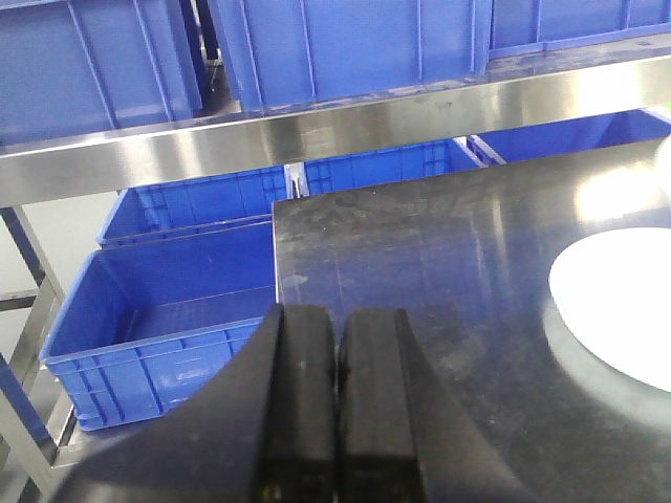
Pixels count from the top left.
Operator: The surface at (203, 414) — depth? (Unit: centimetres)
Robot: 7.4 centimetres.
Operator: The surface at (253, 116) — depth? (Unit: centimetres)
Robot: 59.2 centimetres.
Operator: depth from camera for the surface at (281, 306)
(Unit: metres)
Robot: 0.113 metres.
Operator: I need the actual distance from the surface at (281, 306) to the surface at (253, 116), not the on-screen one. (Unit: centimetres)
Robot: 50.6 centimetres.
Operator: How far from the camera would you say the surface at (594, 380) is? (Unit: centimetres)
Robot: 34.6 centimetres.
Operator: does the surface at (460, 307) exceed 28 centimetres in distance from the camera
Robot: Yes.
